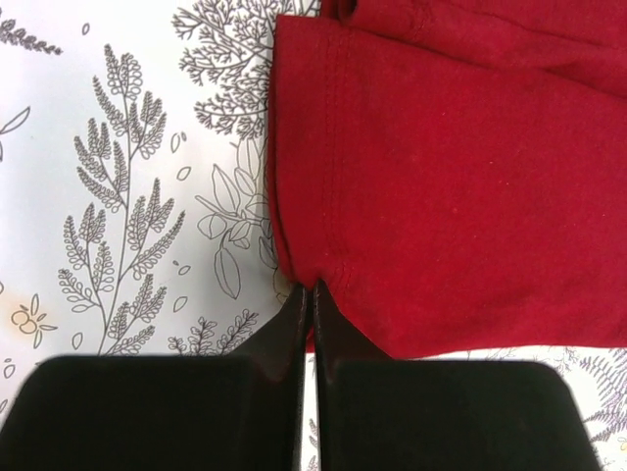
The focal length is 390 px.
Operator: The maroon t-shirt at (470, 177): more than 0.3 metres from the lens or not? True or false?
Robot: False
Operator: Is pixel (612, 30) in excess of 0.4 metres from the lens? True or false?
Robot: False
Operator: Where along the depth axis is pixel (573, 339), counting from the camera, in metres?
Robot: Roughly 0.196 metres
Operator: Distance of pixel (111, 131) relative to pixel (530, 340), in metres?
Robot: Roughly 0.202 metres
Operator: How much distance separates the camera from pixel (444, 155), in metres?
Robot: Roughly 0.149 metres
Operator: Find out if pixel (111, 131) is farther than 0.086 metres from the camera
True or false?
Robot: True
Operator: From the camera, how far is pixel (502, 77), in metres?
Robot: Roughly 0.146 metres
